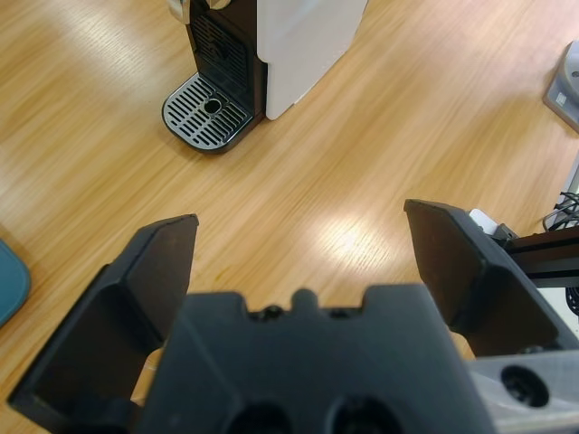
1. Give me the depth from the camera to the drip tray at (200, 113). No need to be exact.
Roughly 30 cm
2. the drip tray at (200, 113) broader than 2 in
Yes
